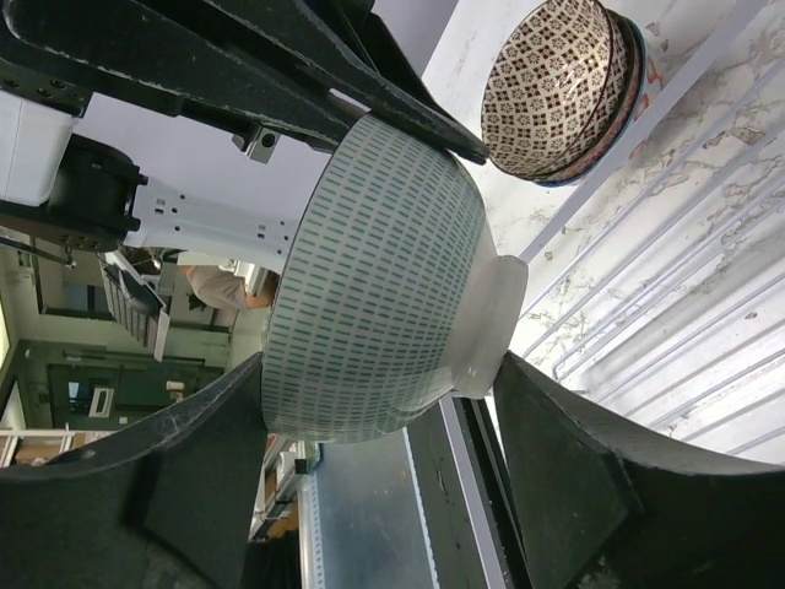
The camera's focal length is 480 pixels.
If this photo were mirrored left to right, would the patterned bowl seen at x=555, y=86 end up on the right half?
no
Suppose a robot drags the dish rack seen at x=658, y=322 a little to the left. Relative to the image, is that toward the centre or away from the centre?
toward the centre
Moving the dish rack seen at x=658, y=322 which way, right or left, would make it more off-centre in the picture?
right
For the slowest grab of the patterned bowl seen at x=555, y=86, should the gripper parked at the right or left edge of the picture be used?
left
